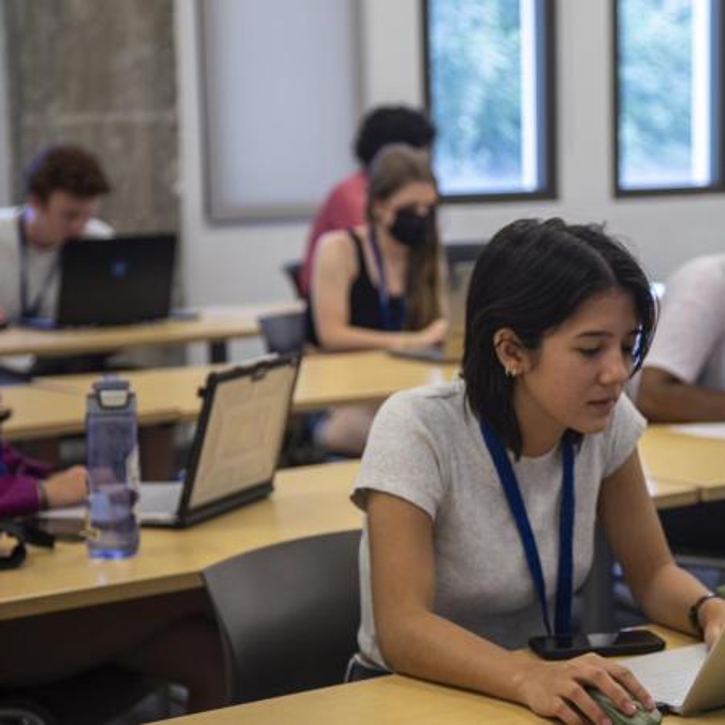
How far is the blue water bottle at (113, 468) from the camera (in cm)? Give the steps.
Endpoints: (111, 377), (114, 560)
Physical size ≈ 30.8 cm
Size in pixels = √((114 - 111)² + (560 - 377)²) = 183 px
Focal length ≈ 1790 px
Distance from the camera = focal length · physical size / size in pixels = 1790 · 30.8 / 183 = 301.3 cm
